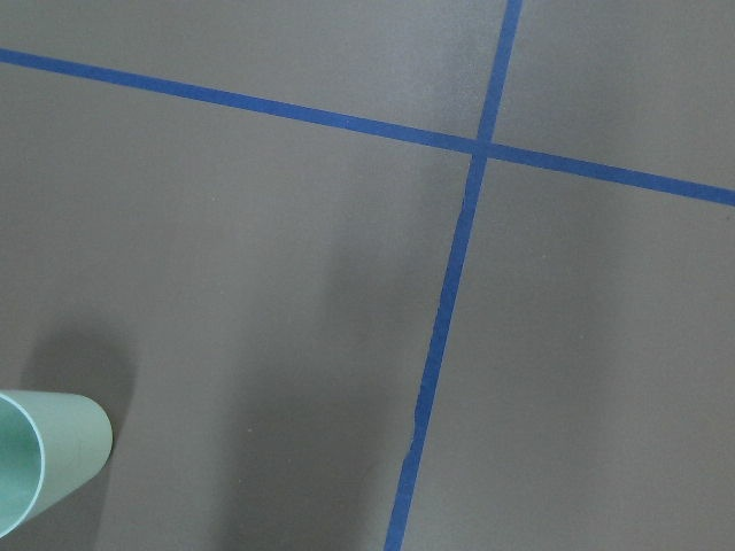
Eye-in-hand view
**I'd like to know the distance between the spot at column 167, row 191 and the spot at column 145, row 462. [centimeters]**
18.2

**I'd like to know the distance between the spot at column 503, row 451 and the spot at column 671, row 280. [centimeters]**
15.3

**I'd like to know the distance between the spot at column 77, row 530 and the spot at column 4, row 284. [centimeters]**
17.4

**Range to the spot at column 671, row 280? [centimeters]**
33.7

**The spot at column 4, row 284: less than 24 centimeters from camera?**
No.

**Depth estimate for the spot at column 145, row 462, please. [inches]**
13.6

